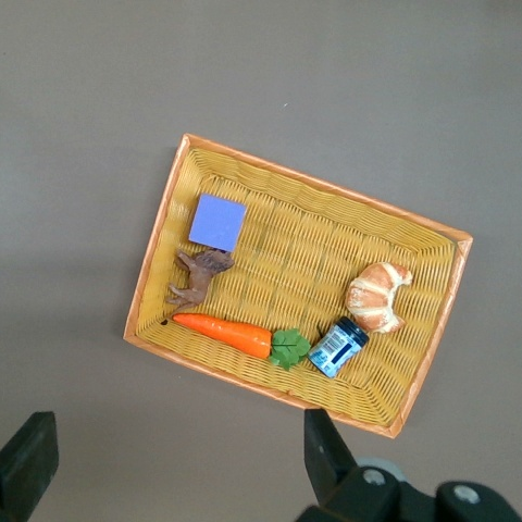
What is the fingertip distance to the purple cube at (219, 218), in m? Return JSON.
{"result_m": 0.379}
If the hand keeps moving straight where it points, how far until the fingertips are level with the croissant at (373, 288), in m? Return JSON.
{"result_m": 0.380}
